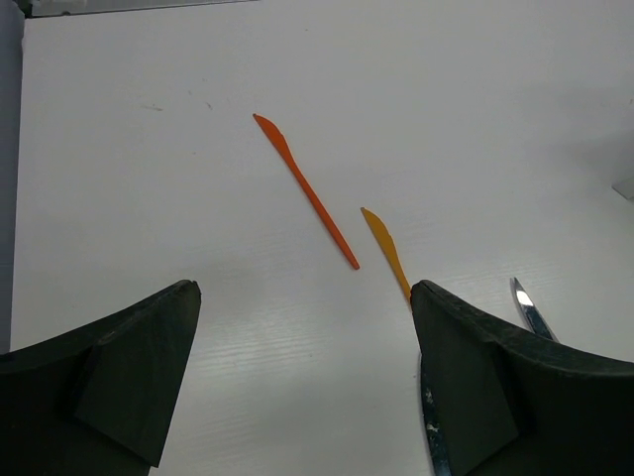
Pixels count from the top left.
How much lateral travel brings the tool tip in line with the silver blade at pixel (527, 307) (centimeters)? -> That's 19.4 centimetres right.
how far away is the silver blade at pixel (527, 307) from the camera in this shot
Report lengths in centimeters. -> About 34.7 centimetres from the camera.
